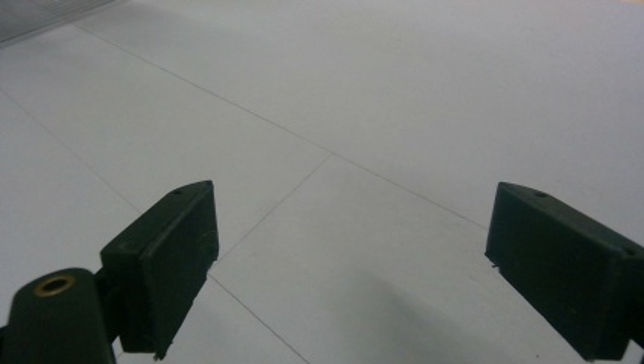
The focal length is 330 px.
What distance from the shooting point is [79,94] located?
247 millimetres

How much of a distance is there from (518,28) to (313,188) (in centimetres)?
24.4

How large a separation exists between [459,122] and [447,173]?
45 millimetres

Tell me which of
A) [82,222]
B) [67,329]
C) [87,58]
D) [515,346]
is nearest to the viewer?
[67,329]

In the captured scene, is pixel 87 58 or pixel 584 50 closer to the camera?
pixel 584 50

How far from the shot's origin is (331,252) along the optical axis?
0.495ft

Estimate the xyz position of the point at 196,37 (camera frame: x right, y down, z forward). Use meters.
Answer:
(-0.112, -0.132, 0.297)

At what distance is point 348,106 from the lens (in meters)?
0.220

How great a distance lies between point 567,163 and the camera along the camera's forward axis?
178mm

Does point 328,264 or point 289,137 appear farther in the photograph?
point 289,137

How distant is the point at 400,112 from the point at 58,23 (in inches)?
14.05

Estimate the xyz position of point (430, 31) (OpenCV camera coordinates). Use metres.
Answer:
(0.096, -0.132, 0.285)

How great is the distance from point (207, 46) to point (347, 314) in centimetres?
25.4

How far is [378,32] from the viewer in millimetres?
286

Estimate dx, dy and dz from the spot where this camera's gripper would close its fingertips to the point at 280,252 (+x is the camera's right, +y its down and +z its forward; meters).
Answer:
(-0.028, 0.024, 0.040)

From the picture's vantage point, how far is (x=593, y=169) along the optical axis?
0.174 metres

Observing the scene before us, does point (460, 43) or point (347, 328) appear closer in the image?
point (347, 328)

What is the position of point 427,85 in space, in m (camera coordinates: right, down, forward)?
(0.075, -0.069, 0.231)

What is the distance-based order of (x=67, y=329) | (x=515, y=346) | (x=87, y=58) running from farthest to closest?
(x=87, y=58), (x=515, y=346), (x=67, y=329)

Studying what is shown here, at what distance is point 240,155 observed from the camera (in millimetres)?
195

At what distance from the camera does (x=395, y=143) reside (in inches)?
7.69

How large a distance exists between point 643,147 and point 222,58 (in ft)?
0.940

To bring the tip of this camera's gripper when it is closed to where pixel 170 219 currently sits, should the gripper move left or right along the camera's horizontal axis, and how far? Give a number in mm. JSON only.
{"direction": "left", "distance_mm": 43}

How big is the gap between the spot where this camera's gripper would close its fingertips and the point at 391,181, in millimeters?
71

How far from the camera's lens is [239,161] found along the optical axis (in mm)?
192

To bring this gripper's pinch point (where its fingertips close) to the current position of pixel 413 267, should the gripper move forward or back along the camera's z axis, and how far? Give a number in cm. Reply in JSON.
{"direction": "forward", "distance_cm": 3.2}

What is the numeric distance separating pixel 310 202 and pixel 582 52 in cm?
24.4
